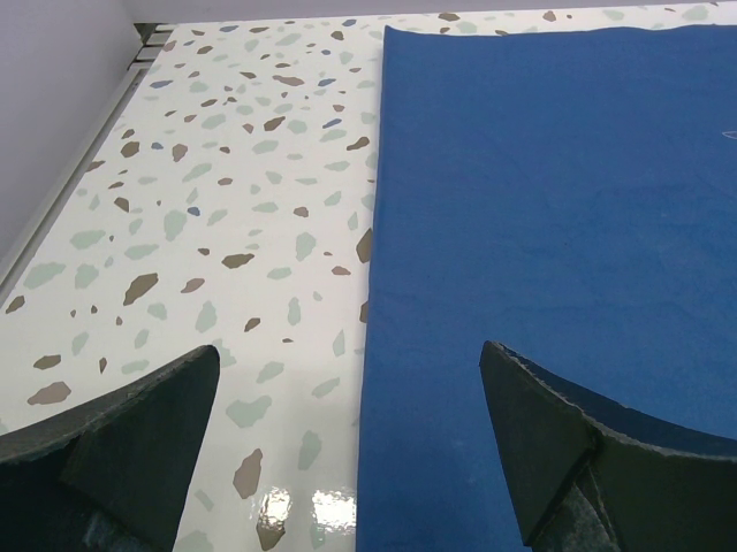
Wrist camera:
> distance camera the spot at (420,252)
~26.1 cm.
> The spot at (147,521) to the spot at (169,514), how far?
~1.2 cm.
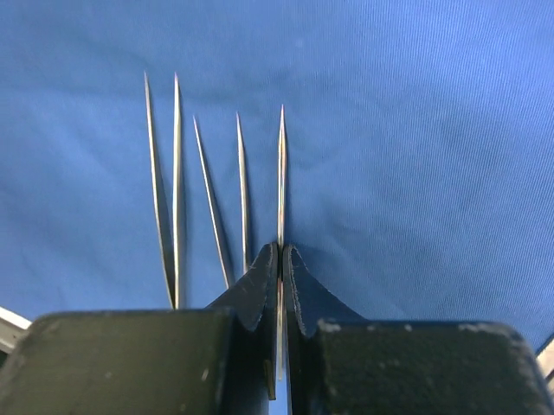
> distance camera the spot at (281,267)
~13.2 cm.
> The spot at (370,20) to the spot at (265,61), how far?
~3.7 cm.
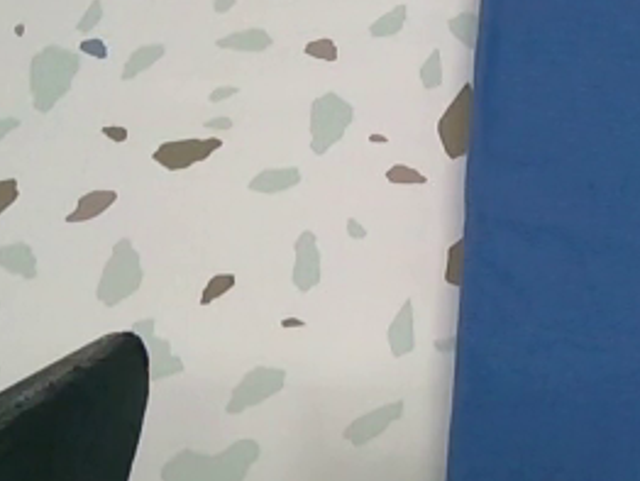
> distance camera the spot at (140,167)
~28.1 cm.
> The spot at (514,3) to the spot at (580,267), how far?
~9.5 cm.
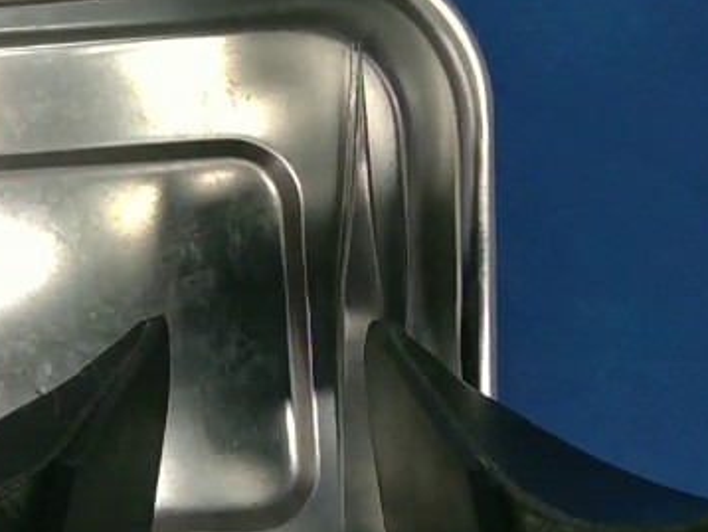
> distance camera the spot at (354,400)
~18.6 cm.
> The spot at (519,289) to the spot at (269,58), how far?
~7.8 cm.
